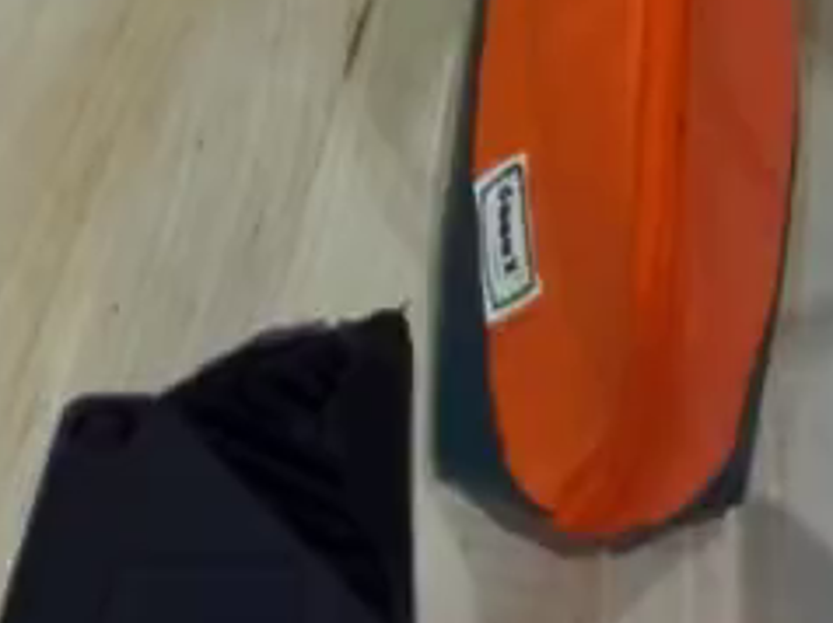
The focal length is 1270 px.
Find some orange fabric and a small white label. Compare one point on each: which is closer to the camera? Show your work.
Orange fabric: at (642, 43), depth ≈ 25.9 cm
Small white label: at (502, 187), depth ≈ 29.8 cm
Depths: 25.9 < 29.8
Closer to the camera: orange fabric
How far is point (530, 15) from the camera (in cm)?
29.9
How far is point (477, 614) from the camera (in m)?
0.30
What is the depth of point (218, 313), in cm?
33.1
